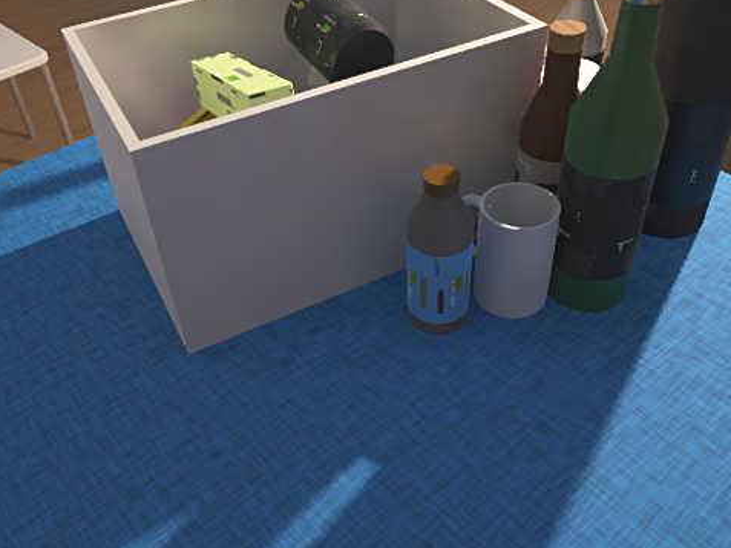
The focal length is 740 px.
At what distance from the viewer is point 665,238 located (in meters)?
0.773

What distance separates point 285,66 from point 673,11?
40.6cm

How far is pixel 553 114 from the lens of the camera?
660 mm

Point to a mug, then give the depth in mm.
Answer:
[514,251], 645 mm

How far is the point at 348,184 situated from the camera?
653 millimetres

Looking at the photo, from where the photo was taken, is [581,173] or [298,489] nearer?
[298,489]

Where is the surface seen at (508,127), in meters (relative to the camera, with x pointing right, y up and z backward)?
(0.136, 0.140, -0.710)

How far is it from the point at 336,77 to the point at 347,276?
0.192m

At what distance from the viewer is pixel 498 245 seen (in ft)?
2.124

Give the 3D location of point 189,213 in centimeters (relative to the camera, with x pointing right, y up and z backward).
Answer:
(-14.2, 4.9, -58.9)

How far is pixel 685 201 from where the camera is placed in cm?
74.2

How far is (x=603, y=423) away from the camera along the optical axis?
60.7 cm

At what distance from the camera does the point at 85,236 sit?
32.17 inches

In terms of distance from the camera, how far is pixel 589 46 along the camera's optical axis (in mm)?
842

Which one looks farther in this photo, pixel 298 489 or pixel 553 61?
pixel 553 61

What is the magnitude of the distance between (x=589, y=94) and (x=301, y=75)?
37.9 cm

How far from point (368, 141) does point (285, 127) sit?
8.3 cm

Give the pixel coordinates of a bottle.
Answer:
[612, 155]
